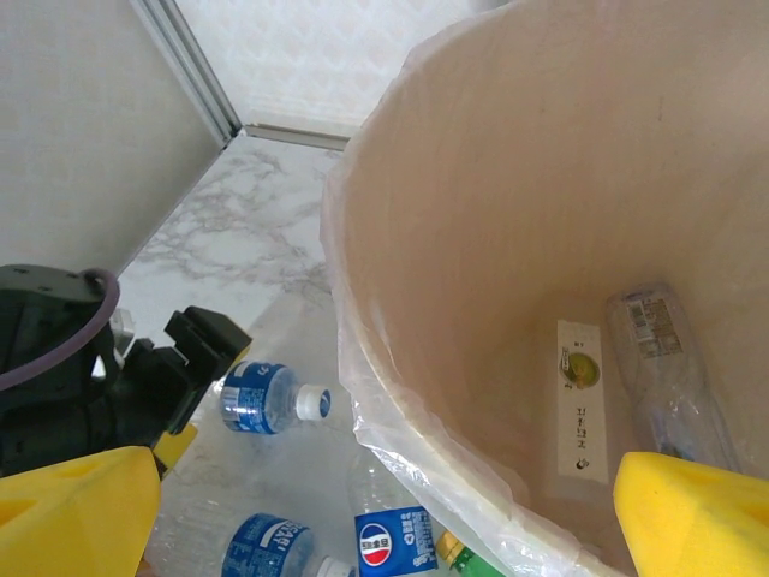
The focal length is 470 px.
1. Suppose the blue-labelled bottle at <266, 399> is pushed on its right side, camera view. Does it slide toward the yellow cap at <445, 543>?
no
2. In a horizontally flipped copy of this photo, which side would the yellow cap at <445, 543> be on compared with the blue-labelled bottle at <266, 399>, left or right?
left
